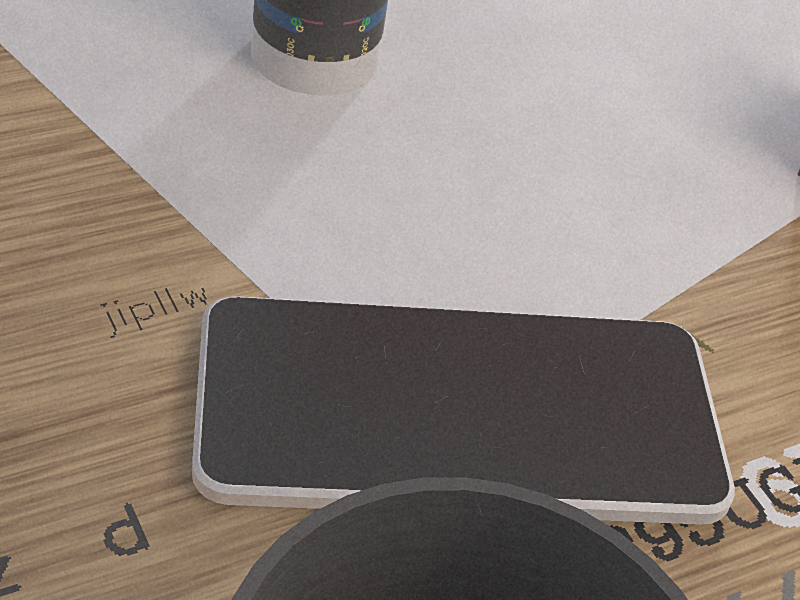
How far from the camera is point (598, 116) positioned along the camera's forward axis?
0.541 metres

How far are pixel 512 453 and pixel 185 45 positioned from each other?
218 mm

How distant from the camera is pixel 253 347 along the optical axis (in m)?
0.428

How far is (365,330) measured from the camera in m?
0.439

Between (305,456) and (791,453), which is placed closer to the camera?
(305,456)

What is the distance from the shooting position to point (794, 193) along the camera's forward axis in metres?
0.525

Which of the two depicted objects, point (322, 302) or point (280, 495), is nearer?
point (280, 495)

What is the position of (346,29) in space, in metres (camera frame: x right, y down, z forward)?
(-0.019, -0.095, 0.510)

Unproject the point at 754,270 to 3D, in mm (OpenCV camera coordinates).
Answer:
(120, -10, 493)

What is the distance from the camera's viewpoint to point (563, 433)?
42.1 centimetres

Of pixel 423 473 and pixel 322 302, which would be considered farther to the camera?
pixel 322 302

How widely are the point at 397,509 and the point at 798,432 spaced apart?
212 millimetres

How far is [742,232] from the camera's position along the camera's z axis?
1.659 feet

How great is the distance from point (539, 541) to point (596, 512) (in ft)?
0.436

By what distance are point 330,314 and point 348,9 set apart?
12.2 cm

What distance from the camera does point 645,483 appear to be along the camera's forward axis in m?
0.412

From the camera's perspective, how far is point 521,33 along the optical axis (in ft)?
1.879

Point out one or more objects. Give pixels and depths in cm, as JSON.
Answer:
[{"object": "phone", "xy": [455, 407], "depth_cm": 42.2}]
